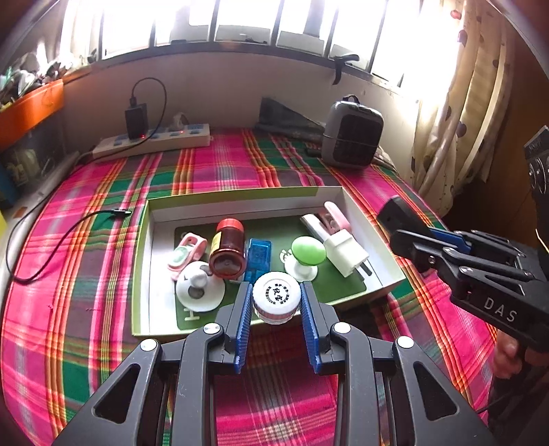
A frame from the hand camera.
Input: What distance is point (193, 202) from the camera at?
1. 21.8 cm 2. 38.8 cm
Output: 1. 21.8 cm
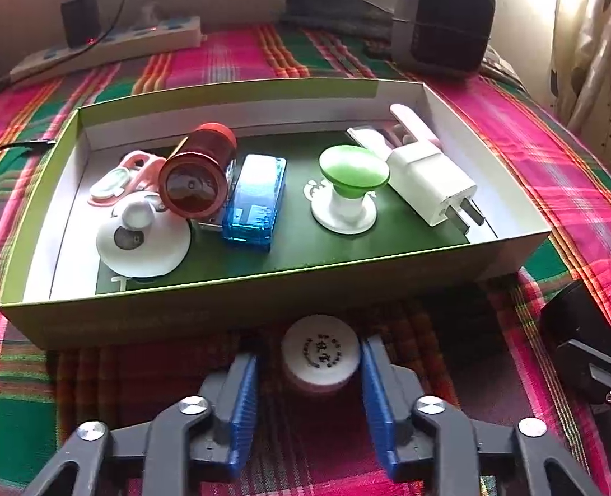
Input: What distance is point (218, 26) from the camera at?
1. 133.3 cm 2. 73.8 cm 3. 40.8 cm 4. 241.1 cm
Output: 3. 40.8 cm
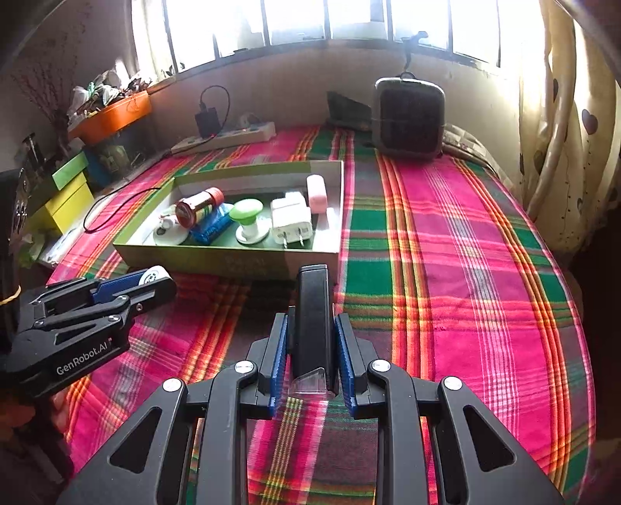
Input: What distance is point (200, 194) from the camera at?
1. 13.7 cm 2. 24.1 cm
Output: 2. 24.1 cm
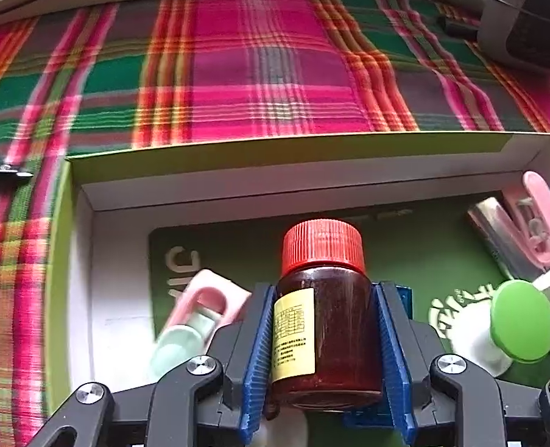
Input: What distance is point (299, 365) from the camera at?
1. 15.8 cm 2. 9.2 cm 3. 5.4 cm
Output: 2. 9.2 cm
